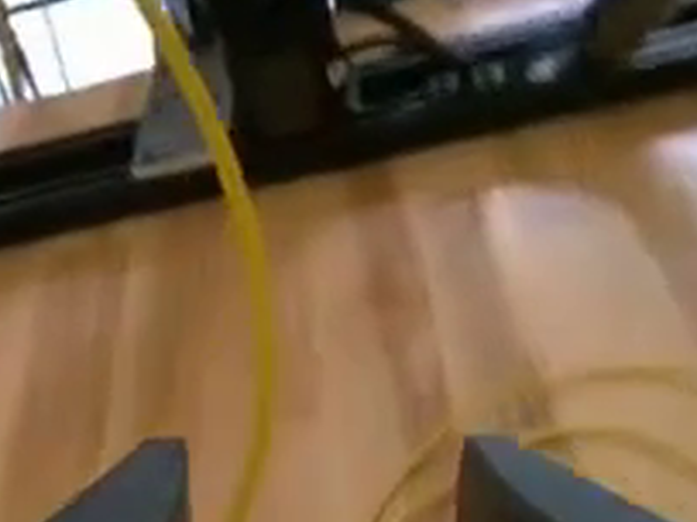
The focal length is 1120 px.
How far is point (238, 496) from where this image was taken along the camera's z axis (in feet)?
1.293

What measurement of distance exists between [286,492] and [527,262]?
0.148 m

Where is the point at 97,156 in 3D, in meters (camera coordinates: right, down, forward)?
(-0.143, -0.059, 0.619)

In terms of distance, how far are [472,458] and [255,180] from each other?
1.545 ft

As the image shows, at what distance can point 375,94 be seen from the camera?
592 mm

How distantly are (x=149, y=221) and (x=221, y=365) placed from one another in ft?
0.454

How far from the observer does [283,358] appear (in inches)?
17.84

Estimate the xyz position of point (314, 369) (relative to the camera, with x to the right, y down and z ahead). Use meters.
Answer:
(-0.015, 0.043, 0.445)

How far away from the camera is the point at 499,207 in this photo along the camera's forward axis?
511 mm

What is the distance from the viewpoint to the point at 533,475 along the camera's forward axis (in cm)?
9.6

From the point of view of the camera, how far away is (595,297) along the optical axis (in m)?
0.446

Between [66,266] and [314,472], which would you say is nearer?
[314,472]

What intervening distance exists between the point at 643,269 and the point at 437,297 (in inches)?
3.16

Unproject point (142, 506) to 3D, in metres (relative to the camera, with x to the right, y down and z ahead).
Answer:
(-0.016, 0.019, 0.085)

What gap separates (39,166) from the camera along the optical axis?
0.622 meters

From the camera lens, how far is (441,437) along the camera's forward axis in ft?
1.304

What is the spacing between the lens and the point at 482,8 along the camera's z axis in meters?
0.654

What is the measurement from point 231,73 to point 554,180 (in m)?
0.159

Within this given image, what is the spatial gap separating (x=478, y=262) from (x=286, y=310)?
0.083m
